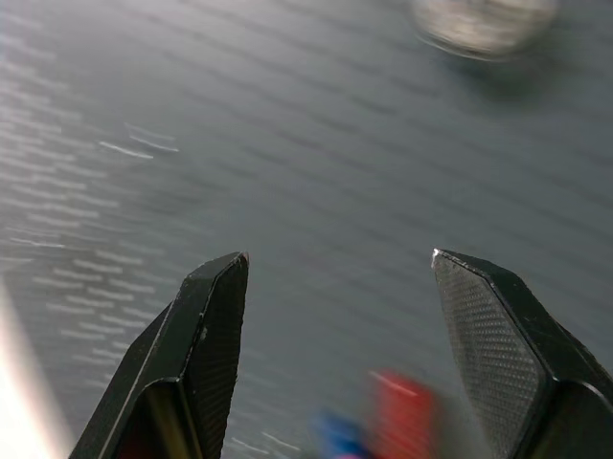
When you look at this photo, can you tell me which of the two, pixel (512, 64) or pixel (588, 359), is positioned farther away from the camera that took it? pixel (512, 64)
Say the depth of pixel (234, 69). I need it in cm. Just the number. 26.7
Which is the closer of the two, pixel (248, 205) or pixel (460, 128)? pixel (460, 128)
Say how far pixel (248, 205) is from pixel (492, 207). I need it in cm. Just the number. 16.6
